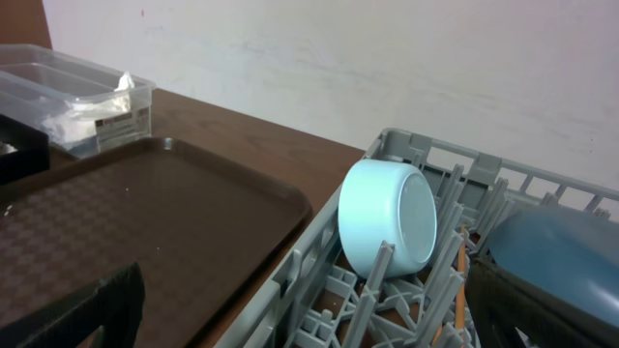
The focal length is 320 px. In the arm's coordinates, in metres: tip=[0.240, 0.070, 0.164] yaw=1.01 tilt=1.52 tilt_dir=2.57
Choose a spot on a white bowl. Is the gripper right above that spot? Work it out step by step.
White bowl: at (385, 211)
Where the gripper would land: below the picture
Offset right in the picture ≈ 0.073 m
Offset up in the picture ≈ 0.147 m
Picture right, in the arm's axes = (cos(yaw), sin(yaw)) = (cos(1.01), sin(1.01)) = (0.532, 0.847)
Picture up, in the arm's axes = (-sin(yaw), cos(yaw)) = (-0.847, 0.532)
Move = offset right · picture right + offset up · picture up = 0.073 · (0.532, 0.847) + 0.147 · (-0.847, 0.532) = (-0.086, 0.140) m
New position = tip + move = (0.240, 0.070) + (-0.086, 0.140) = (0.154, 0.210) m
Distance to move = √((-0.086)² + 0.140²) = 0.164 m
Lined up (within 0.02 m)? 0.164 ≥ 0.02, so no
